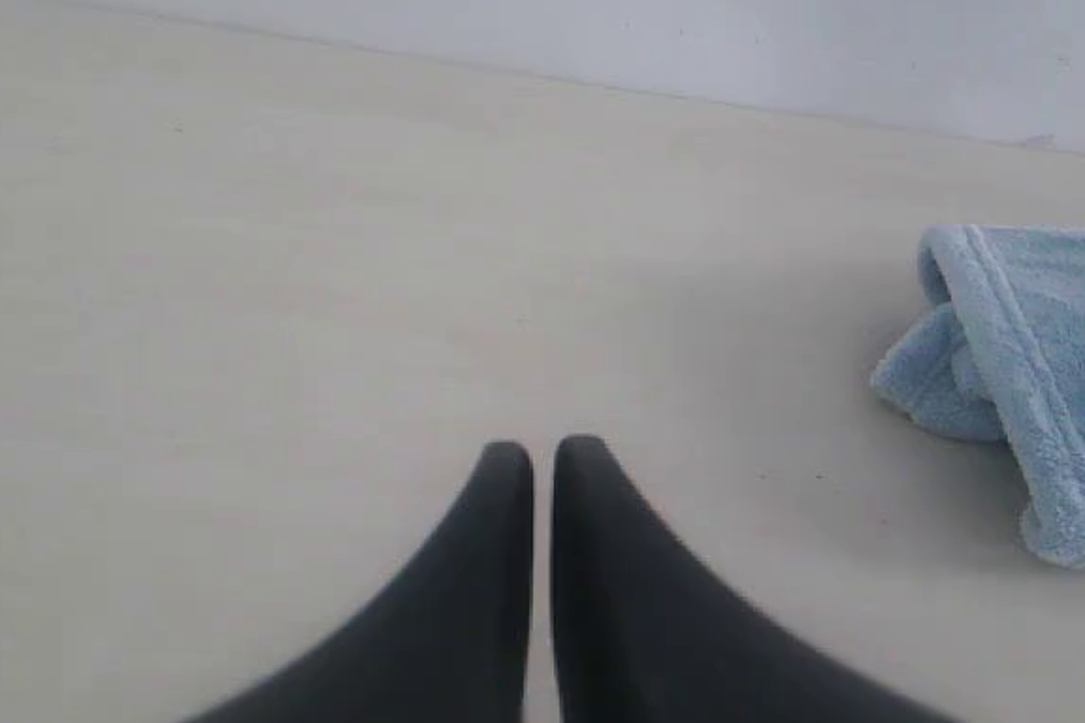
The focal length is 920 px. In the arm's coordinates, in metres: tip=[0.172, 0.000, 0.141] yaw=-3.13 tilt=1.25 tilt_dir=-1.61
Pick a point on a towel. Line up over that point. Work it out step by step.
Towel: at (1027, 353)
Where the gripper would land: below the image
Error right in the image ≈ 0.192 m
Error up in the image ≈ 0.182 m
Image right, in the arm's axes = (cos(yaw), sin(yaw)) = (cos(-3.13), sin(-3.13)) = (-1.000, -0.012)
Image up, in the arm's axes = (-sin(yaw), cos(yaw)) = (0.012, -1.000)
Move = error right × image right + error up × image up = 0.192 × (-1.000, -0.012) + 0.182 × (0.012, -1.000) = (-0.190, -0.184) m
Goal = tip + move = (0.172, 0.000) + (-0.190, -0.184) = (-0.018, -0.184) m
Length of the move = √((-0.190)² + (-0.184)²) = 0.264 m
Lined up to begin with (within 0.02 m)? 0.264 ≥ 0.02, so no
